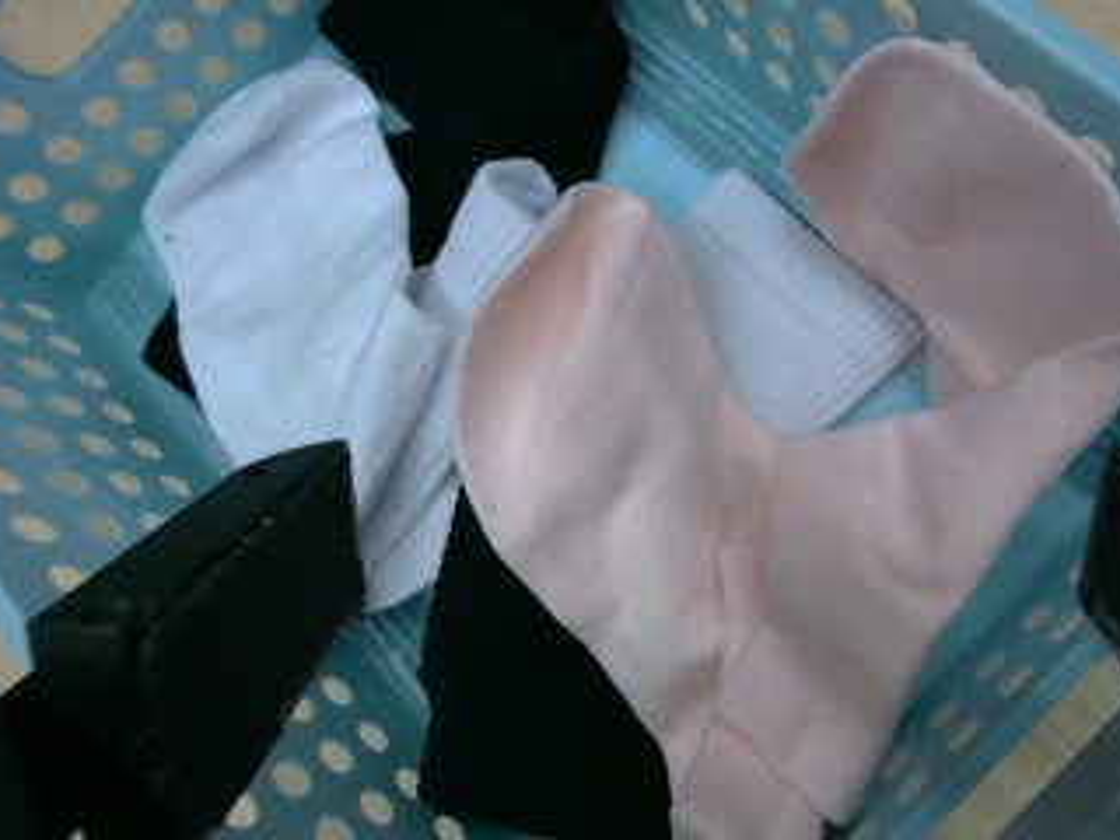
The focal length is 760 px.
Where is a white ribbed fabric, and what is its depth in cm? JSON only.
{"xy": [810, 334], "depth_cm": 20.0}
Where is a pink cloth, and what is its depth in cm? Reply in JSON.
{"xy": [754, 561], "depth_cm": 17.4}
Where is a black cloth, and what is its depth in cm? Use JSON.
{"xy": [544, 761], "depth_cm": 17.8}
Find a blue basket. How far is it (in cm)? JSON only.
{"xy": [64, 449], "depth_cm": 18.7}
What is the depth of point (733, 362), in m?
0.203
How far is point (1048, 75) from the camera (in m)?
0.131
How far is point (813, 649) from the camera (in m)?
0.154
